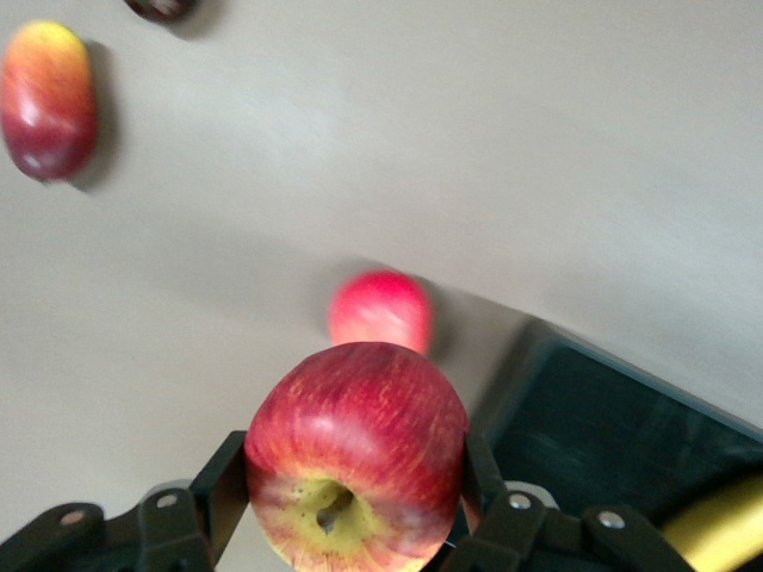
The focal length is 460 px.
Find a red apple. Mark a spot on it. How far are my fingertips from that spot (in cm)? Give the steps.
Where the fingertips would meet: at (356, 465), depth ≈ 16.4 cm
Red apple: at (355, 448), depth ≈ 12.1 cm
Forward = object depth - fingertip depth = 12.1 - 16.4 = -4.3 cm
Right of the fingertips ≈ 0.3 cm
Down from the fingertips ≈ -2.1 cm
Straight-line distance = √(forward² + right² + down²) = √((-4.3)² + 0.3² + (-2.1)²) = 4.8 cm
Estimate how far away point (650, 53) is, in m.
0.325
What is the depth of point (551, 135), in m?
0.344
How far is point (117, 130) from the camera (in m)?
0.394
